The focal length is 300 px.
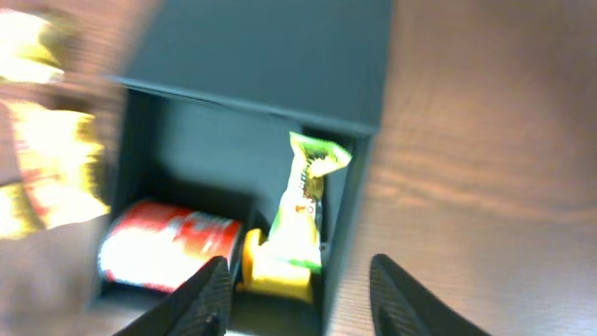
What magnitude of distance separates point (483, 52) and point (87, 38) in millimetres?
390

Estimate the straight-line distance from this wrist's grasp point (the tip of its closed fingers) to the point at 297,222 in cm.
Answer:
17.3

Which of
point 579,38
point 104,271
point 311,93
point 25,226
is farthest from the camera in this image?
point 25,226

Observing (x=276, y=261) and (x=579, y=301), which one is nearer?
(x=276, y=261)

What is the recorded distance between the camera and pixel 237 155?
30.5 cm

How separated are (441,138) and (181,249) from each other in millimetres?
263

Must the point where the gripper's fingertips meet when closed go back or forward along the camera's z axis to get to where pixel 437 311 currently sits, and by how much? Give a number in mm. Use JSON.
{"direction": "back", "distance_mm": 31}

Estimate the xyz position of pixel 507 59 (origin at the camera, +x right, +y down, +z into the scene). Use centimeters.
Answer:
(20.5, -10.4, 28.9)

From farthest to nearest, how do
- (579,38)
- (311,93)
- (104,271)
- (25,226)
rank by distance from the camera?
(25,226) > (579,38) > (104,271) > (311,93)

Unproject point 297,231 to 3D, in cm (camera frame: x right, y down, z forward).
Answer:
(0.1, 5.8, 26.9)

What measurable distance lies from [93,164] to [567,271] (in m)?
0.50

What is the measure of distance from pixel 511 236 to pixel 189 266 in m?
0.31

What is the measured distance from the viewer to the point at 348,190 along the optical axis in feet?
0.91

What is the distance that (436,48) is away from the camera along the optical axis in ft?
0.95

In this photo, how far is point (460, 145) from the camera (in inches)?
11.78

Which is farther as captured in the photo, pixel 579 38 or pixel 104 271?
pixel 579 38

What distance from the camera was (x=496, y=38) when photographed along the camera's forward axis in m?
0.29

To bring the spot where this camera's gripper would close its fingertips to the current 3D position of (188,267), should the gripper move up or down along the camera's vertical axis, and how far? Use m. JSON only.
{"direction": "down", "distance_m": 0.048}

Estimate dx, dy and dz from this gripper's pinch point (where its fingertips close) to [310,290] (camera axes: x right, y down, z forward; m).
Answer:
(0.014, 0.084, 0.194)

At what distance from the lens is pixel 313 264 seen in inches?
10.85

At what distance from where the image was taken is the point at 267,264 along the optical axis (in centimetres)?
28.4

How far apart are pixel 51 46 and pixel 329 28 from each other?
27.0 centimetres

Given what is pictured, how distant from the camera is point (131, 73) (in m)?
0.22

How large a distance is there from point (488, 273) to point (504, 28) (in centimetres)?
24.4

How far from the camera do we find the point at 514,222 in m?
0.30

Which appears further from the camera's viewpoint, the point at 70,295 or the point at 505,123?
the point at 70,295

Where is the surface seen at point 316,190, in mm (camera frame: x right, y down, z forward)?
(19, 21, 268)
